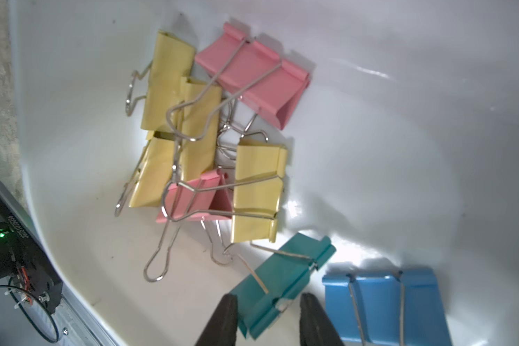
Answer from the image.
**Question:** How far back from the lens is the blue clip at <385, 305>?
**Answer:** About 10.8 cm.

